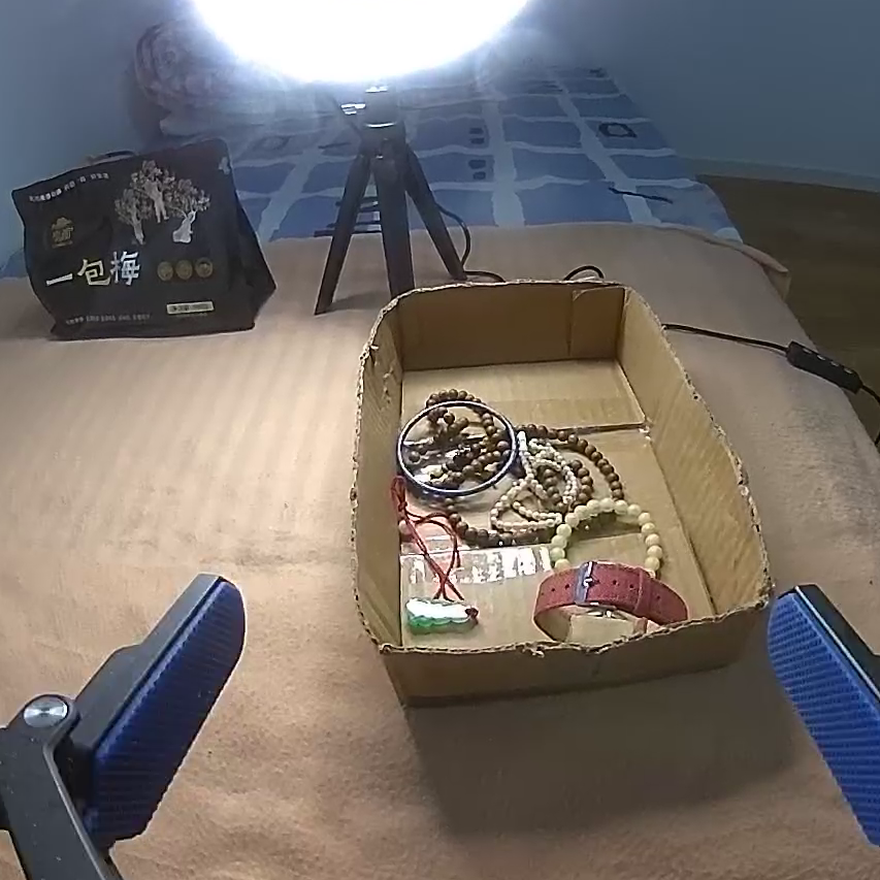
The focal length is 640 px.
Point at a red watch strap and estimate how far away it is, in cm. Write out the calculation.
Position in the image: (600, 584)
Endpoints: (536, 606), (669, 586)
Apparent size = √((669 - 536)² + (606 - 586)²) = 134 px
True size ≈ 5.5 cm
Distance from the camera = focal length · true size / apparent size = 640 · 5.5 / 134 = 26.3 cm
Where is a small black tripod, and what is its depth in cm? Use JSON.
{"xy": [389, 161], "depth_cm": 42.7}
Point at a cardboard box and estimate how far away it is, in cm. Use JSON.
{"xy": [584, 356], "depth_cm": 45.5}
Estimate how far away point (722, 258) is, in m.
0.597
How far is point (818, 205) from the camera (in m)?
1.580
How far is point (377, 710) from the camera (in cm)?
26.1
